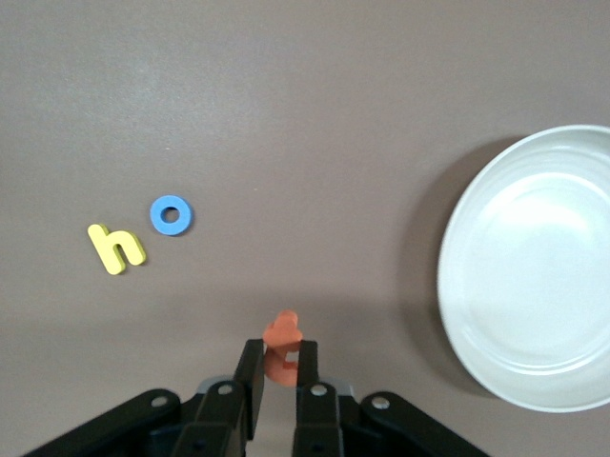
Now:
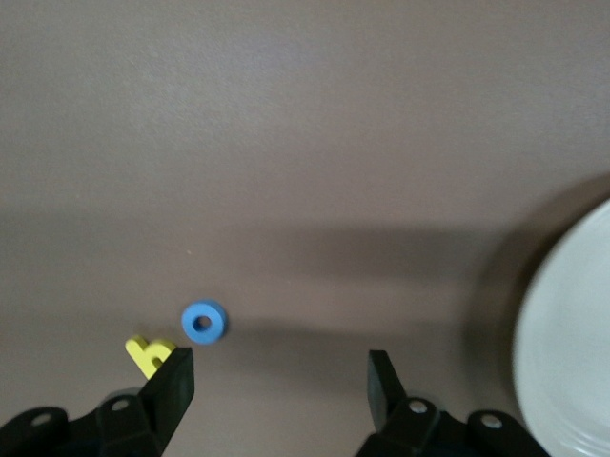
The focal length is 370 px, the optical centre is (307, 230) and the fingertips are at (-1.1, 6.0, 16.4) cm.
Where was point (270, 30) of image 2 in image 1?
out of view
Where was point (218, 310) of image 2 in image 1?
[187, 204]
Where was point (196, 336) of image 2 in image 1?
[162, 226]
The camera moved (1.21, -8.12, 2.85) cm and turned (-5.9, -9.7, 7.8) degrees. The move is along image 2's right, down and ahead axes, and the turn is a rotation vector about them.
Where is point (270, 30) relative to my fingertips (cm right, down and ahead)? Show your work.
Match in image 1: out of view, so can't triangulate
Depth by eye ≈ 19.6 cm
Right of the camera = (x - centre x) · depth / focal length = (270 - 307) · 19.6 / 370 = -2.0 cm
Down from the camera = (y - centre y) · depth / focal length = (30 - 230) · 19.6 / 370 = -10.6 cm
Offset = (right, down, depth) - fingertips = (-2.0, -10.6, 19.6) - (-1.1, 6.0, 16.4) = (-0.9, -16.6, 3.2) cm
Between the fingers? no
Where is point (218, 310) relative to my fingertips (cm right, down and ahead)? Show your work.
Match in image 1: (187, 204)
Lens distortion: small
Without the rotation = (187, 204) rotated by (5.9, 9.7, -7.8) degrees = (247, 179)
Parallax in y = 179 - 310 = -131 px
Pixels from centre = 179 - 230 = -51 px
Depth = (focal length · move down - pixels from centre · move ahead) / parallax = (370 · (-8.12) - (-51) · 2.85) / (-131) = (-3004.4 - (-145.35)) / (-131) = -2859.05 / (-131) = 21.8 cm
Right of the camera = (x - centre x) · depth / focal length = (218 - 307) · 21.8 / 370 = -5.2 cm
Down from the camera = (y - centre y) · depth / focal length = (310 - 230) · 21.8 / 370 = 4.7 cm
Offset = (right, down, depth) - fingertips = (-5.2, 4.7, 21.8) - (-1.1, 6.0, 16.4) = (-4.1, -1.3, 5.4) cm
Between the fingers? no
